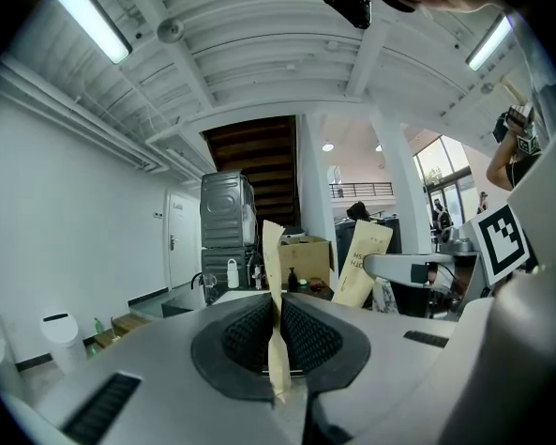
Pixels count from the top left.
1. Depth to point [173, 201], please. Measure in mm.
about 2714 millimetres
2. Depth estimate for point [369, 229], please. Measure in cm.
about 17.2 centimetres
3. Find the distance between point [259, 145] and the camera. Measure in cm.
about 198.0 centimetres
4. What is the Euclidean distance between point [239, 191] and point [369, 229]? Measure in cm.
about 143.8 centimetres
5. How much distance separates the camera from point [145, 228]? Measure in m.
about 1.940 metres
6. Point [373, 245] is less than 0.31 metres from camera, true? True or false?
true
